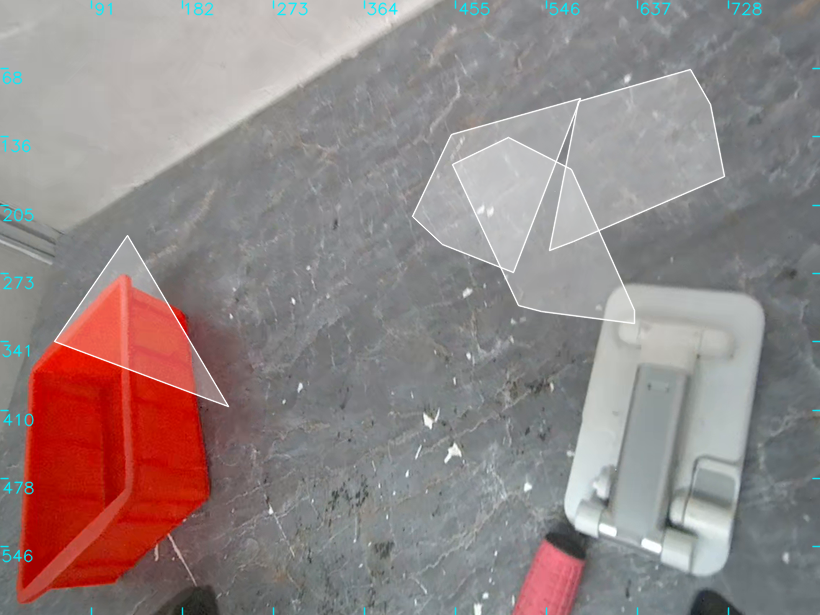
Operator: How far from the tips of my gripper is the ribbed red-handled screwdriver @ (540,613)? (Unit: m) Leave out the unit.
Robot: 0.130
